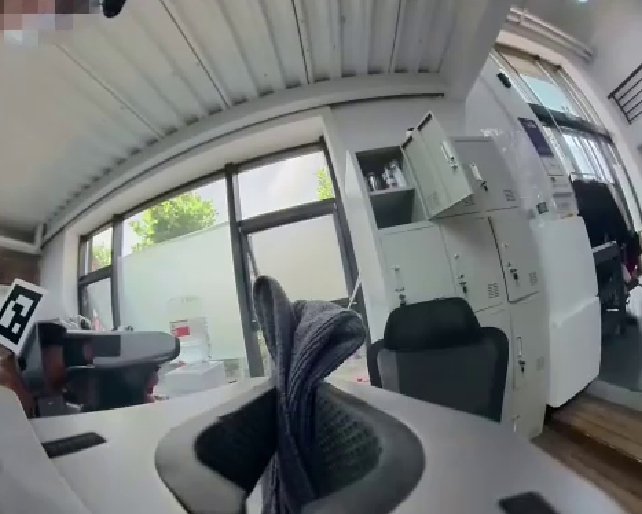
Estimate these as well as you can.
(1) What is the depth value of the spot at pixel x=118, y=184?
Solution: 1.64 meters.
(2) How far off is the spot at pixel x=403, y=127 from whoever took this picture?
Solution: 1.61 meters.
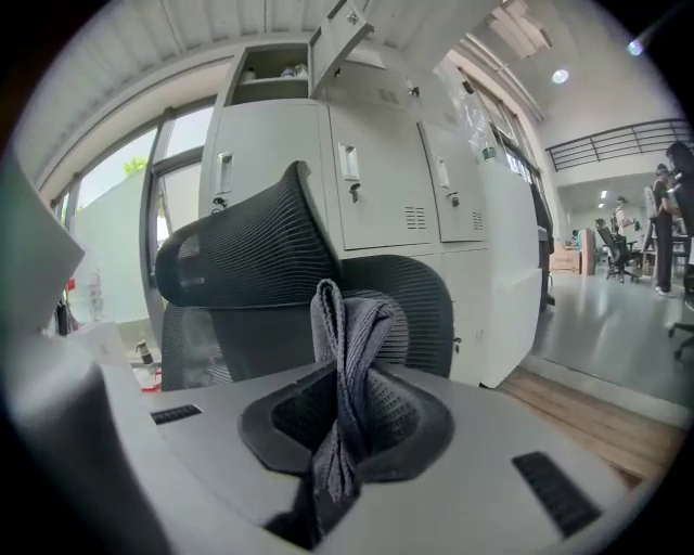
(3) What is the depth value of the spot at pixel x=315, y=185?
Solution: 0.35 meters.
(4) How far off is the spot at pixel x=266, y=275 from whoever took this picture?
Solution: 0.17 meters.
